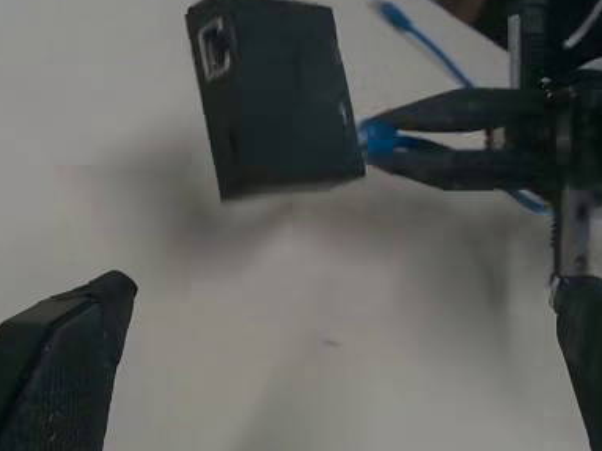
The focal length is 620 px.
Quick check: how far is the point at (227, 134) from the point at (543, 129), in cm? Answer in a sentence.
=> I get 12.9 centimetres.
The point at (543, 129) and the point at (227, 134): which one is nearer to the camera? Answer in a sentence.
=> The point at (227, 134) is nearer.
I'd like to know the distance between the point at (588, 390) and the point at (527, 181). [cm] Tell me briefly.
=> Close to 16.5 centimetres.
depth from camera for the point at (112, 211)
[cm] Tell me briefly.
=> Depth: 21.9 centimetres.
How far away from the viewer does the point at (560, 176) sit, in cm? Tell me briefly.
=> About 23.7 centimetres from the camera.
